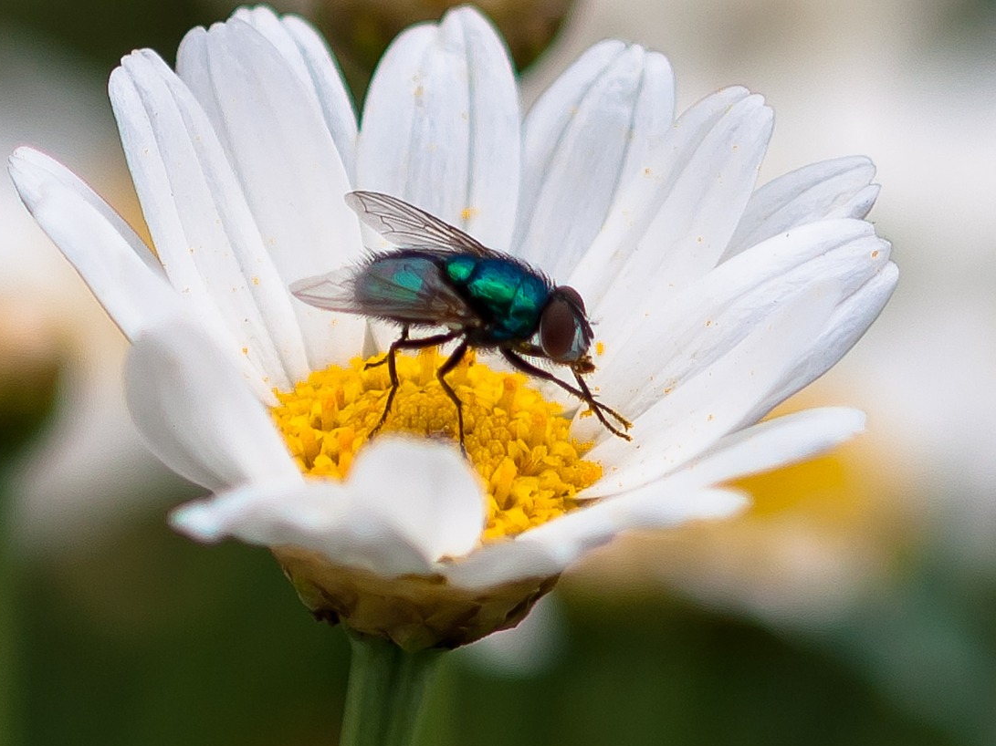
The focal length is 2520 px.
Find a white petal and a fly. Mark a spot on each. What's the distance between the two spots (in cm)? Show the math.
White petal: pixel (280, 169), depth ≈ 8.6 cm
Fly: pixel (458, 302), depth ≈ 8.4 cm
Offset in the image plane ≈ 0.8 cm
Depth offset = 8.6 - 8.4 = 0.2 cm
Straight-line distance = √(offset in the image plane² + depth offset²) = √(0.8² + 0.2²) = 0.8 cm
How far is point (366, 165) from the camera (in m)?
0.089
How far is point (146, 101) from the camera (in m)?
0.080
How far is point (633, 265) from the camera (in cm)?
8.8
